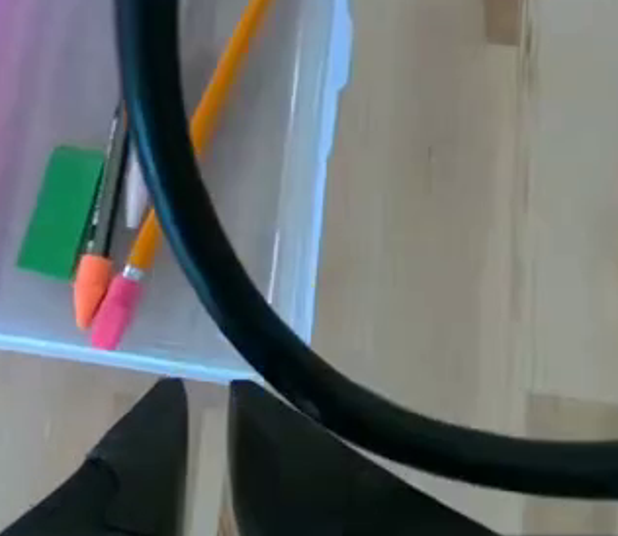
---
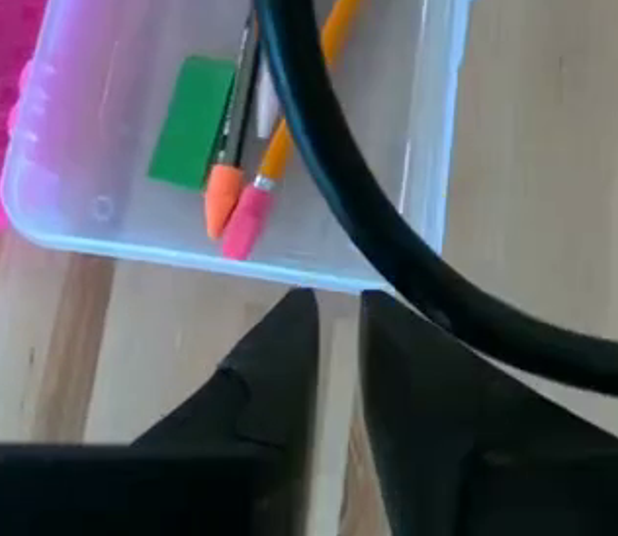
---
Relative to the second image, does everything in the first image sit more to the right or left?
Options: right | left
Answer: left
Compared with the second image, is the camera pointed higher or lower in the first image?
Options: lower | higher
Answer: higher
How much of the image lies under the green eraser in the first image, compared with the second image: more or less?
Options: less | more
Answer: less
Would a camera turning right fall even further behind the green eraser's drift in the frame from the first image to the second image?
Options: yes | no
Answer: no
